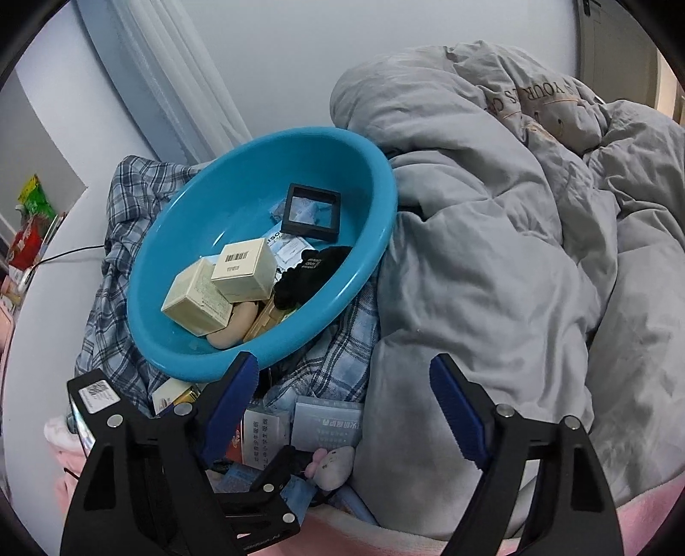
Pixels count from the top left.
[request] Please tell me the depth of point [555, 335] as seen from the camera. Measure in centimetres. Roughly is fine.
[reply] 13 centimetres
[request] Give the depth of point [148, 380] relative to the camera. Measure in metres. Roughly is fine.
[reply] 0.27 metres
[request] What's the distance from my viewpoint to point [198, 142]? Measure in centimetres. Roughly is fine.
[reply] 72 centimetres
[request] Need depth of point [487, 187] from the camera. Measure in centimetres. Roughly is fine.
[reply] 21 centimetres
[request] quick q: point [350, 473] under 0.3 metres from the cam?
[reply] yes
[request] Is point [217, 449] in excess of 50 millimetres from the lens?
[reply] yes
